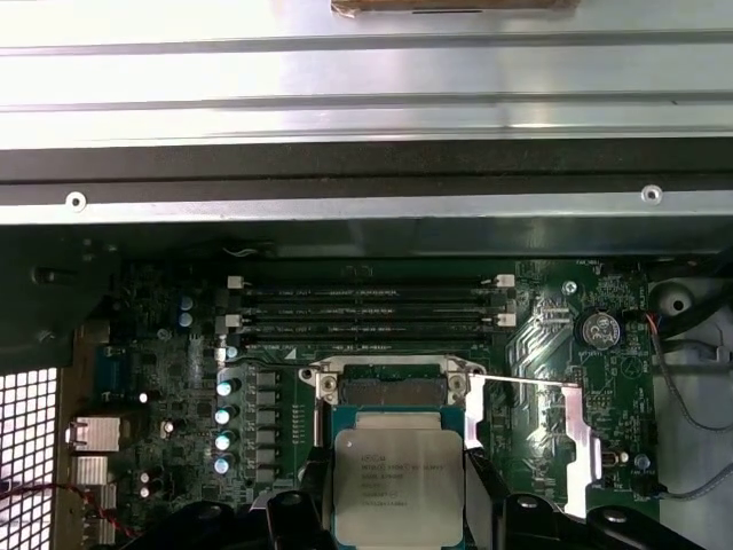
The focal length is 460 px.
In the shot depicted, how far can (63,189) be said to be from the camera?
0.110 m

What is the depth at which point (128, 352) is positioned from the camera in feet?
0.841

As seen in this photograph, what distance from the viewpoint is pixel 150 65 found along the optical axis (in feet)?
0.968

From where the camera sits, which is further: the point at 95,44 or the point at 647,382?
the point at 95,44

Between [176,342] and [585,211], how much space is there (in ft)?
0.735

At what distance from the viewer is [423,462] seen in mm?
150

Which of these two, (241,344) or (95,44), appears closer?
(241,344)

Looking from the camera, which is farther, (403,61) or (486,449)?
(403,61)

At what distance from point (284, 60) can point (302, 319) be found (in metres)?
0.169

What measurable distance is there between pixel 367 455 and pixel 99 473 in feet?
0.516

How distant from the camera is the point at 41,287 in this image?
0.174 m

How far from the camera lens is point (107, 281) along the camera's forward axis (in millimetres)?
215

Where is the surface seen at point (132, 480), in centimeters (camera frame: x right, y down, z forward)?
(-12.8, 11.0, 24.7)

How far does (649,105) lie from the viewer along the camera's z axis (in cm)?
28.2

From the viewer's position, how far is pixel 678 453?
10.06 inches

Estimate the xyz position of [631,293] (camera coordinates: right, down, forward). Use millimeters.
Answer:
(148, 7, 251)

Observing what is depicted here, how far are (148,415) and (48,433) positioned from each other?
4.9 centimetres
